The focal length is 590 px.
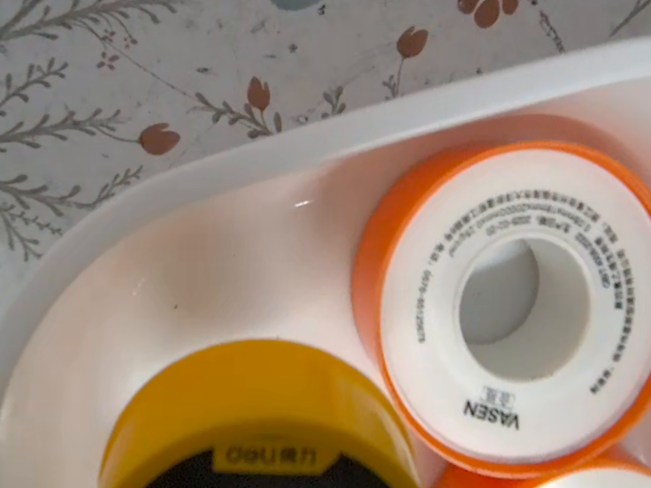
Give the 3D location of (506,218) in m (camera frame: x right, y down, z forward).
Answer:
(0.038, -0.006, 0.132)

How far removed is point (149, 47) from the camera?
140mm

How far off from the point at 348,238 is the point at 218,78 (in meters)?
0.050

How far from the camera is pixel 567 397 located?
0.459ft

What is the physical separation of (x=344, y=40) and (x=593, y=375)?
0.093m

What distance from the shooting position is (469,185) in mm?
130

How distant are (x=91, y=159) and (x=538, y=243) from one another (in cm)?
11.1

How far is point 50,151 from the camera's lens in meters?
0.141

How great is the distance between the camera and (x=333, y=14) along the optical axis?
0.475 ft

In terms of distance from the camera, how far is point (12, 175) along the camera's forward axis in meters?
0.141

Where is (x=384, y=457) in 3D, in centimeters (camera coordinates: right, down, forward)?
(0.7, 2.6, 8.2)

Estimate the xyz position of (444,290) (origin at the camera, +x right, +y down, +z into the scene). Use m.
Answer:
(0.025, 0.009, 0.133)

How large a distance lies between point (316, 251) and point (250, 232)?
0.017 metres

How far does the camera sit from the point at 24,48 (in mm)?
136

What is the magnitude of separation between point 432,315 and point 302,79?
0.202ft

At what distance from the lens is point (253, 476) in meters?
0.082

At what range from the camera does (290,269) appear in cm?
15.2

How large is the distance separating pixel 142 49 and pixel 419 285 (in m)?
0.084
